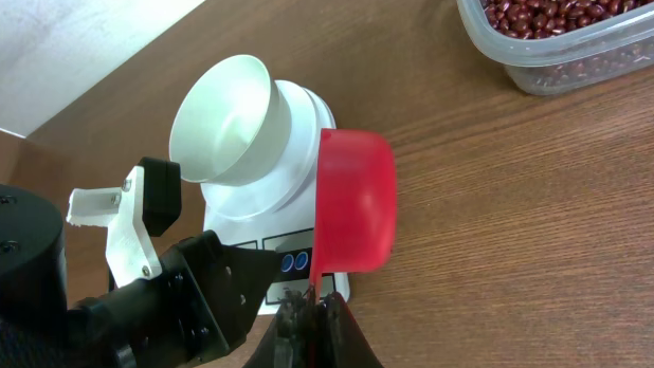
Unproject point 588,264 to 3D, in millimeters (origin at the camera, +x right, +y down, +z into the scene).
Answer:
(150, 46, 198)

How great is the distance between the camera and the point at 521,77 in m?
0.223

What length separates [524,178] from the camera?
0.756 ft

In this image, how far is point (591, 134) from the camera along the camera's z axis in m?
0.219

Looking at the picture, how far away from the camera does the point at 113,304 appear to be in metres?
0.169

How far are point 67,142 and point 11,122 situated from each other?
248mm

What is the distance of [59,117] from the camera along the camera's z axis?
0.765m

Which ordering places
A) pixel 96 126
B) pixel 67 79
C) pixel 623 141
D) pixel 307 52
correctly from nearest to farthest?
pixel 623 141 < pixel 307 52 < pixel 96 126 < pixel 67 79

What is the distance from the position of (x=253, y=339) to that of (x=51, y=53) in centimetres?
69.2

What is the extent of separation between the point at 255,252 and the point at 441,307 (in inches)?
5.45

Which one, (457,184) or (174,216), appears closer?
(174,216)

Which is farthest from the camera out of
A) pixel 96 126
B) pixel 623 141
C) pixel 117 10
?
pixel 96 126

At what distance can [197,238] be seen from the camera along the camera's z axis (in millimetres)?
192

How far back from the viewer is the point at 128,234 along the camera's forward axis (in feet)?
0.650

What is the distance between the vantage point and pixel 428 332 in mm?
230

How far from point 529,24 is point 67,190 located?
0.728 meters

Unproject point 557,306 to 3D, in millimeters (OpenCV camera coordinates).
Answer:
(133, 71, 199)

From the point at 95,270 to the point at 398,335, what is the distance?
1.440 ft

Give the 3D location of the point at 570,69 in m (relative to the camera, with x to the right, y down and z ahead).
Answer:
(0.144, -0.068, 0.204)

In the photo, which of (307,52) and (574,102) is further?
(307,52)

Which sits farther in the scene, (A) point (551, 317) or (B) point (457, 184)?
(B) point (457, 184)

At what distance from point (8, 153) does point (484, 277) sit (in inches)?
42.80

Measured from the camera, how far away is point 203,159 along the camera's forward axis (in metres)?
0.323
